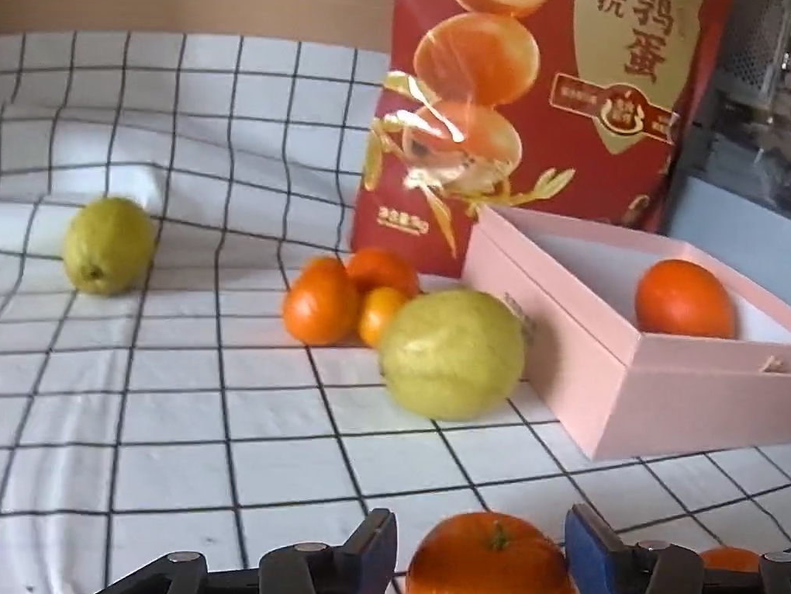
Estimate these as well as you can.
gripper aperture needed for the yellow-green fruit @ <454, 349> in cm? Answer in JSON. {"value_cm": 6.8}
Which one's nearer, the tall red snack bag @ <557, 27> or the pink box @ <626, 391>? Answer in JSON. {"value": "pink box"}
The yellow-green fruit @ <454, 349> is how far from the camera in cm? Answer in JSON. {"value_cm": 25.4}
